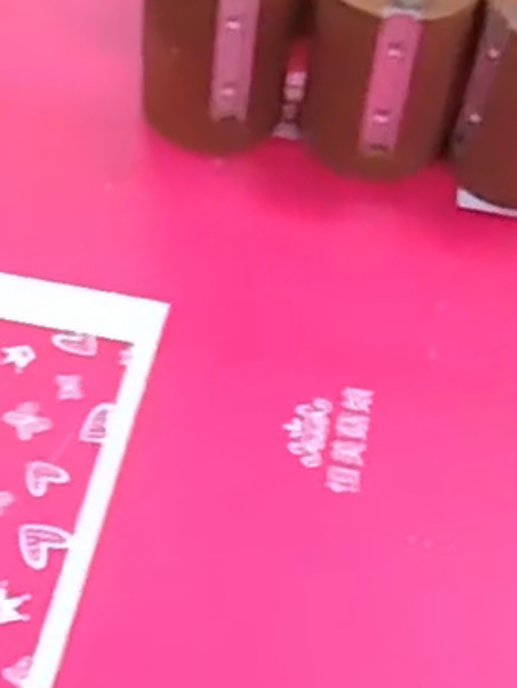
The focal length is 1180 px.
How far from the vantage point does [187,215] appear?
0.616m

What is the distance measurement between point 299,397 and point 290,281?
0.231ft

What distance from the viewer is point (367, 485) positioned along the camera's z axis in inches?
20.39

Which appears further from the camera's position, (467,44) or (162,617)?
(467,44)

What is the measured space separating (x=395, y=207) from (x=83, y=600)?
278mm

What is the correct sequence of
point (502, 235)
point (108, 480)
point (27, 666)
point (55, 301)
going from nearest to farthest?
point (27, 666)
point (108, 480)
point (55, 301)
point (502, 235)

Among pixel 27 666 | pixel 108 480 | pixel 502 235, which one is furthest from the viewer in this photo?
pixel 502 235

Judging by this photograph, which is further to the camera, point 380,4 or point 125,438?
point 380,4

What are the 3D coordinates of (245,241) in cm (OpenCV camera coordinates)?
(-0.7, -5.1, 60.2)

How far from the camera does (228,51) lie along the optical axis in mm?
615

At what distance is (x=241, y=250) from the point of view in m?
0.598

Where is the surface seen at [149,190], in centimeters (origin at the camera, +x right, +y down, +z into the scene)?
(-5.8, -8.0, 63.0)

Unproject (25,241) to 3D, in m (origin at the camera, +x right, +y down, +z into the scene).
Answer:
(-0.120, -0.052, 0.604)

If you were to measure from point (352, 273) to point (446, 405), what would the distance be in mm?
86

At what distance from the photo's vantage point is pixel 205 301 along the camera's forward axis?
574mm

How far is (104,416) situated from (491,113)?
24.6 centimetres

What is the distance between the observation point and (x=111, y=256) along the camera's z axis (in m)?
0.597

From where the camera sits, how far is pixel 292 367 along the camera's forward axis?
55.4 centimetres

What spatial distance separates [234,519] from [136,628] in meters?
0.066

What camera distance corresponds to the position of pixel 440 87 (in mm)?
608

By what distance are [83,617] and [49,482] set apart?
0.223 ft

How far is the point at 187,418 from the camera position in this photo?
0.531 meters

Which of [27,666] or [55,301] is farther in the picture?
[55,301]
